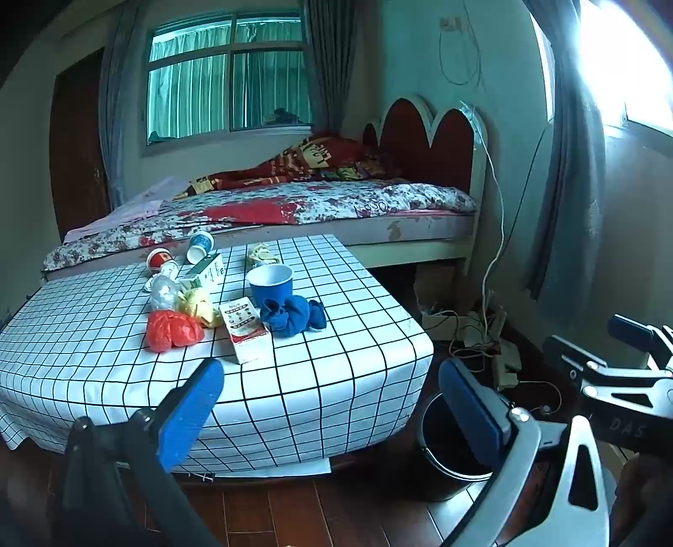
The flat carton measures 48 millimetres across.
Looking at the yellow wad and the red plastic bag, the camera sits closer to the red plastic bag.
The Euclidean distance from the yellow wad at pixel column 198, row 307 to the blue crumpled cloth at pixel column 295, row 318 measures 161 millimetres.
